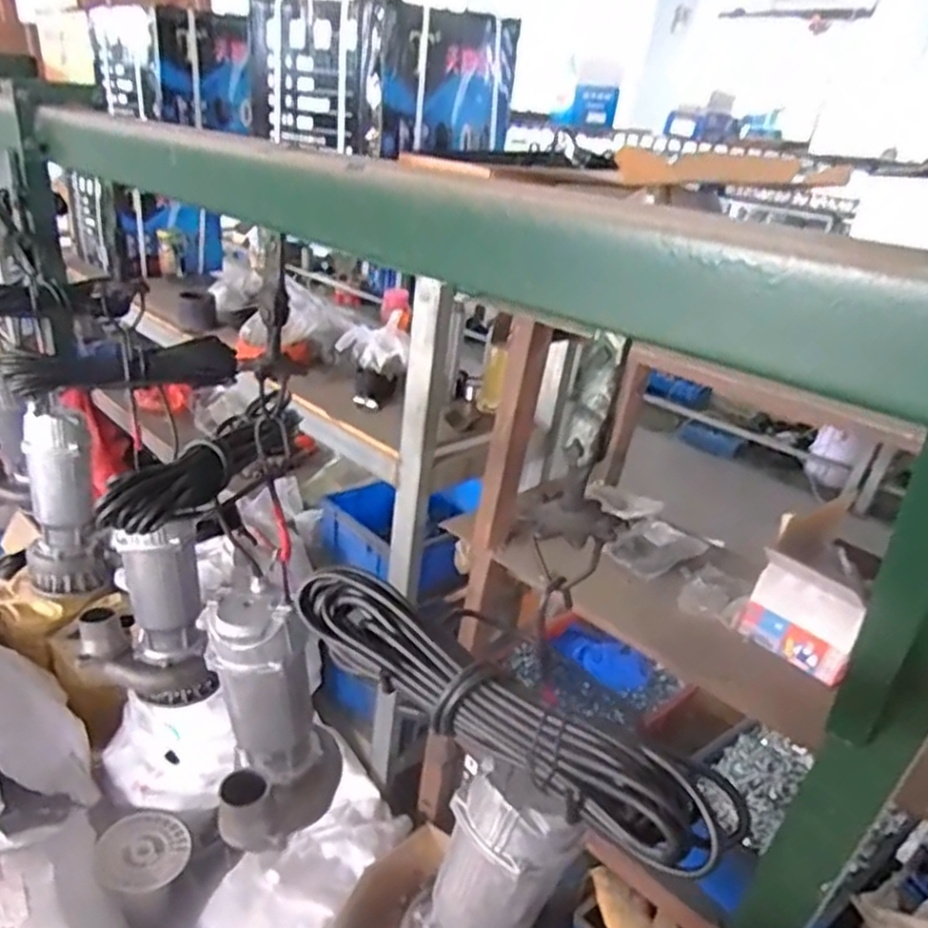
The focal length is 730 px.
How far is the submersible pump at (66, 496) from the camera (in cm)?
153.3
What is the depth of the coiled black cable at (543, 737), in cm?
57.1
